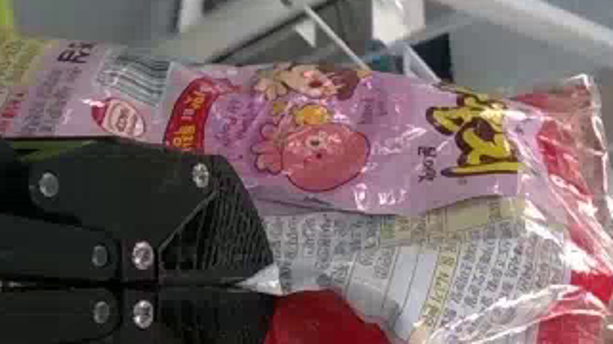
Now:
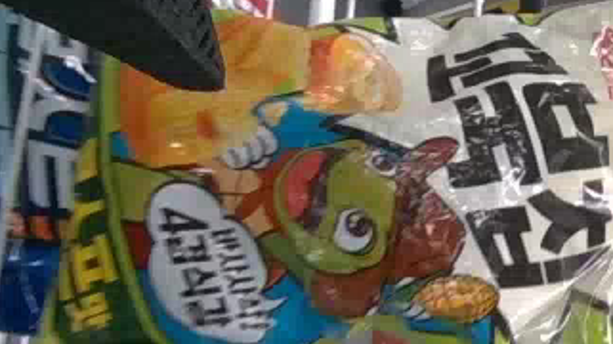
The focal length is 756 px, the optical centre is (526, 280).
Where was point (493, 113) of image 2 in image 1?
out of view
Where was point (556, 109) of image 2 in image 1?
out of view
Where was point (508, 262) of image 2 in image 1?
out of view
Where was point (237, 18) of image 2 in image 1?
out of view
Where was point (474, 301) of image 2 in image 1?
out of view
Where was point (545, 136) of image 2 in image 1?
out of view
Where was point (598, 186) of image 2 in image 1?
out of view
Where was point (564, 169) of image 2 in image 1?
out of view
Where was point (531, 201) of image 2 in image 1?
out of view
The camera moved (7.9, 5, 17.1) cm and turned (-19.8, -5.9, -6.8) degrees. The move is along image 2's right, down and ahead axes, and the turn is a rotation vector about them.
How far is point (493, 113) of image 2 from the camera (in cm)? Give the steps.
In image 1: out of view, so can't triangulate
Estimated depth ≈ 25.2 cm
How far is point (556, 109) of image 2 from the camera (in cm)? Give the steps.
In image 1: out of view, so can't triangulate
Estimated depth ≈ 25.7 cm
